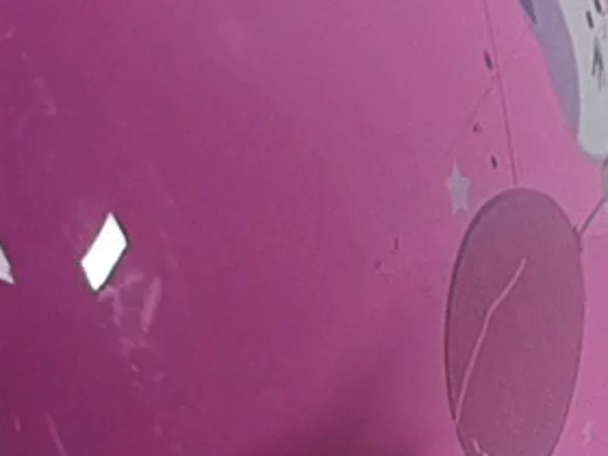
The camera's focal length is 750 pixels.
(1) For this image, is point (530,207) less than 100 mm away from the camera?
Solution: no
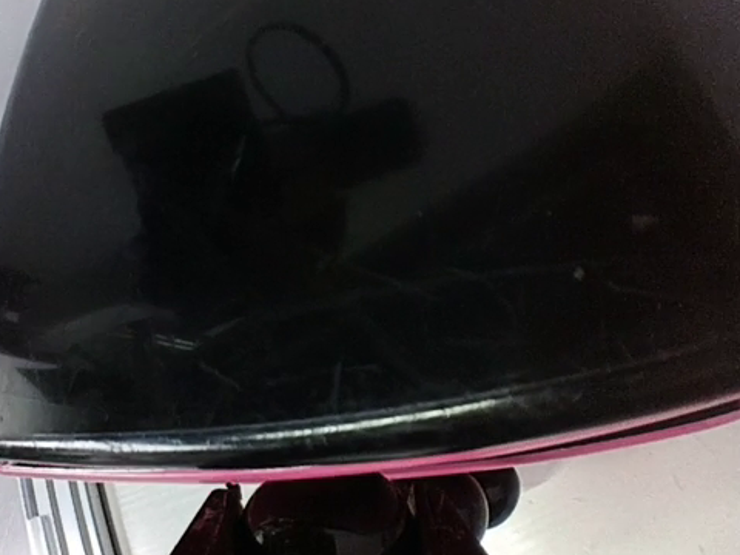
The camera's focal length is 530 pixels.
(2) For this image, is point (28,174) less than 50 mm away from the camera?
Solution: no
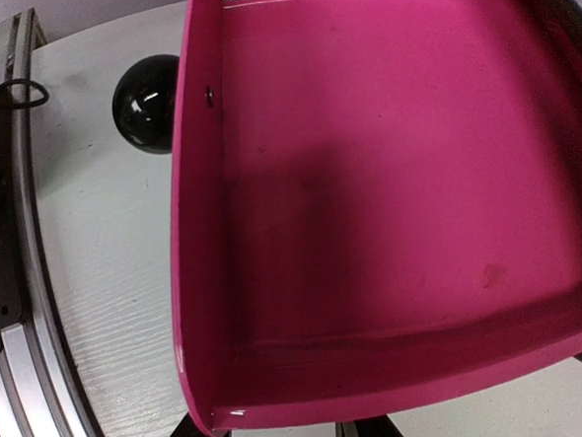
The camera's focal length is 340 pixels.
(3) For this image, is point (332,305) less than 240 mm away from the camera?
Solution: yes
